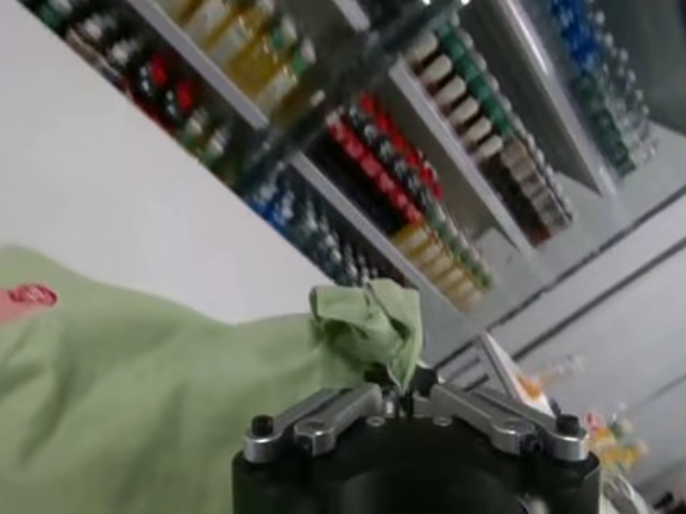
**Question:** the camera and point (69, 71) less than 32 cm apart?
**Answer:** no

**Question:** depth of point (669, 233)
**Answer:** I'd estimate 241.3 cm.

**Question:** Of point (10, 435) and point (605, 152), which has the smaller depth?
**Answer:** Point (10, 435) is the nearer one.

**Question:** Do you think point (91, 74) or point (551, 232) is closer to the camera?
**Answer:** Point (91, 74).

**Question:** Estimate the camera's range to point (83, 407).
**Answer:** It's 23.6 cm away.

